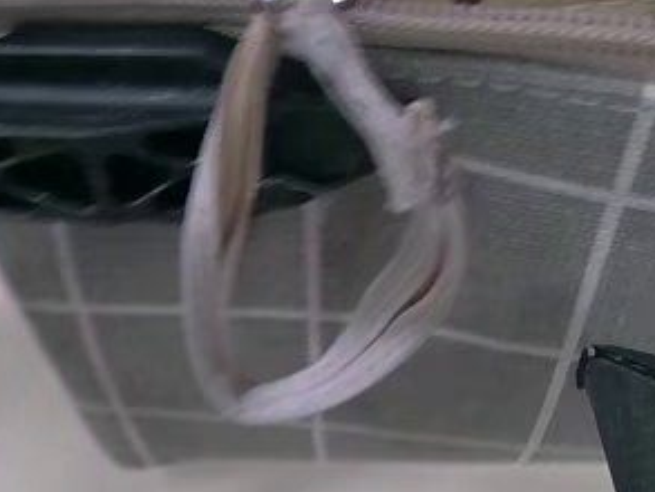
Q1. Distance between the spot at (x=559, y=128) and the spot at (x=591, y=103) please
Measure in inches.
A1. Roughly 0.2 inches.

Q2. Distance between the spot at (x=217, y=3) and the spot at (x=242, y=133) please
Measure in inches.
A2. Roughly 0.6 inches.

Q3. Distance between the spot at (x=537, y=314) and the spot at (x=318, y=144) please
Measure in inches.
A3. Roughly 2.0 inches.

